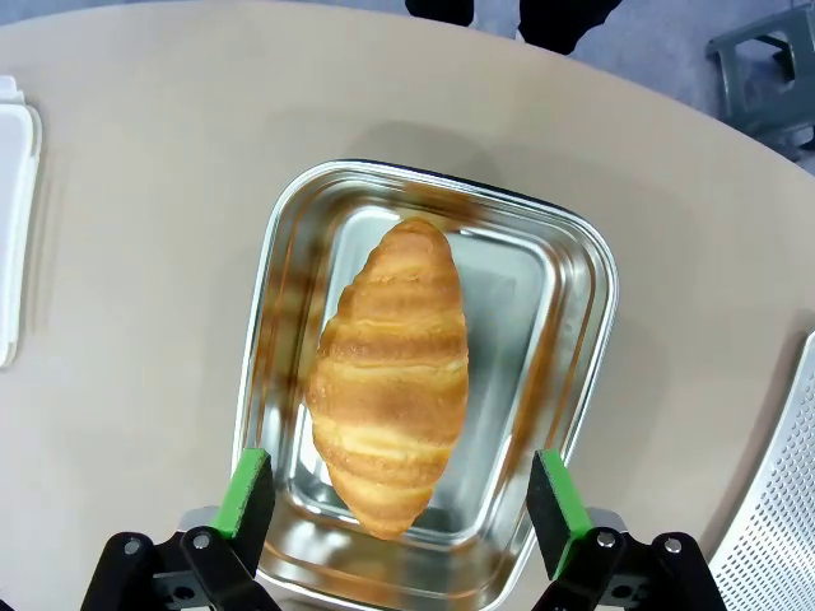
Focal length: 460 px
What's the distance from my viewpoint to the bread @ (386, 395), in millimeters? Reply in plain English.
The bread @ (386, 395) appears at a camera distance of 172 mm.
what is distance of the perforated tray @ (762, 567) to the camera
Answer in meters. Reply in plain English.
The z-distance from the camera to the perforated tray @ (762, 567) is 0.225 m.
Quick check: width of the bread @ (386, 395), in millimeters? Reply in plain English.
The estimated width of the bread @ (386, 395) is 63 mm.
